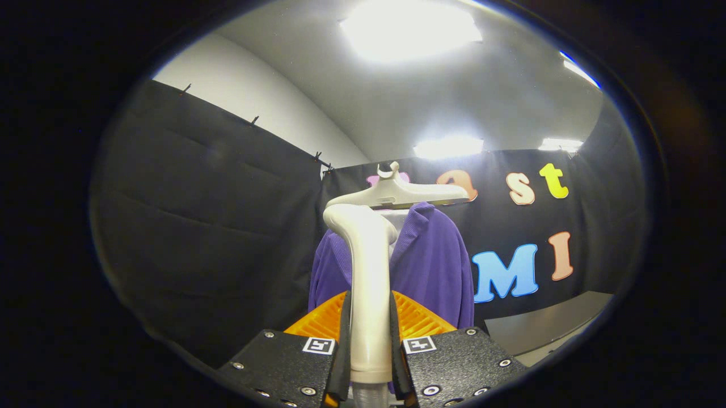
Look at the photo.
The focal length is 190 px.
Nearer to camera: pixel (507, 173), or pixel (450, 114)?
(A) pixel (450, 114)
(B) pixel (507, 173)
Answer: (B)
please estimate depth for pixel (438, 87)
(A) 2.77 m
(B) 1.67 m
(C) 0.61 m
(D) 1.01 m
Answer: (B)
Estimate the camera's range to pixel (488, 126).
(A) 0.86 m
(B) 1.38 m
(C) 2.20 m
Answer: (C)
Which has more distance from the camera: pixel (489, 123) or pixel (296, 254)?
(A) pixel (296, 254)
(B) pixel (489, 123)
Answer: (B)
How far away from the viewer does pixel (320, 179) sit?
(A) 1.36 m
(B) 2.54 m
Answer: (A)
